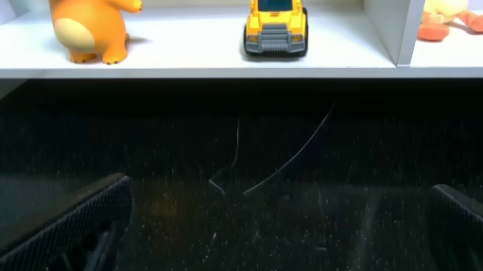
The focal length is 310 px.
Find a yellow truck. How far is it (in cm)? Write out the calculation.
Position in the image: (276, 18)
Edges: (250, 10), (306, 13)
Size in the image = √((306 - 250)² + (13 - 10)²) = 56 px
Real size ≈ 5.3 cm
Distance = focal length × real size / size in the image = 310 × 5.3 / 56 = 29.3 cm
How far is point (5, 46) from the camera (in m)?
0.376
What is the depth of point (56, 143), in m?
0.362
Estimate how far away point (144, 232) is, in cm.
25.5
